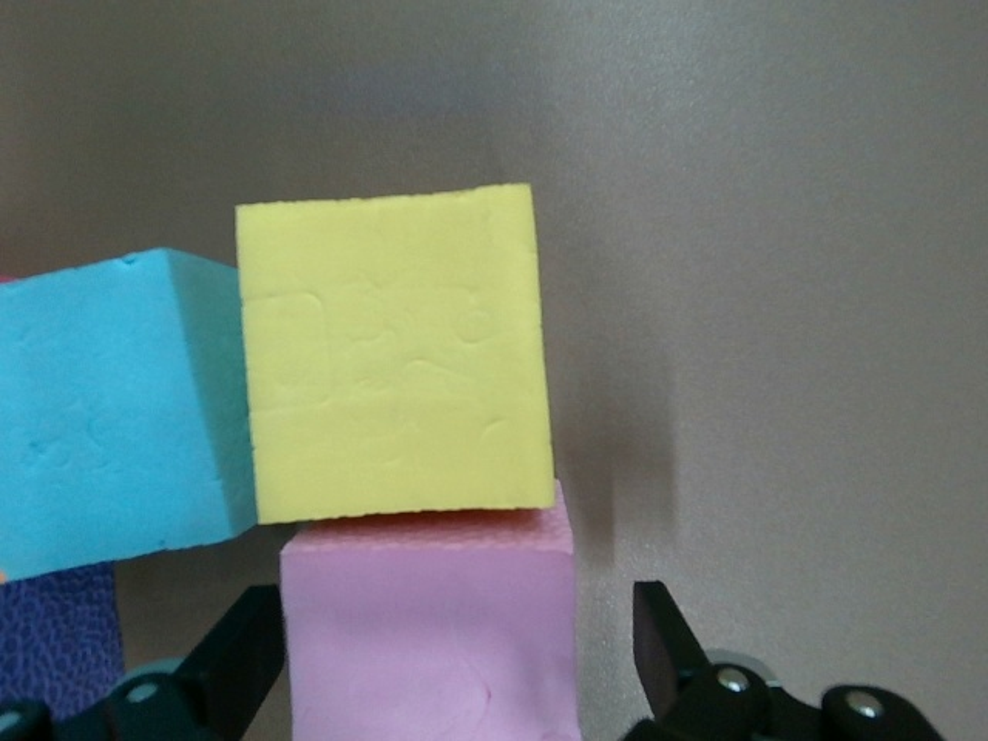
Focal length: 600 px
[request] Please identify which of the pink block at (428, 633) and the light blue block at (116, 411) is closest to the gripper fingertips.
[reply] The pink block.
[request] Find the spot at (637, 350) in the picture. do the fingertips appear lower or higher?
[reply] Lower.
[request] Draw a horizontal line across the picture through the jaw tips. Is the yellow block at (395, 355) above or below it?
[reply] Above.
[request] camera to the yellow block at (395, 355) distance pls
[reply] Approximately 0.116 metres.
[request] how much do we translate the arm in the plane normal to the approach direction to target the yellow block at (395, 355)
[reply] 0.009 metres to the left and 0.068 metres up.
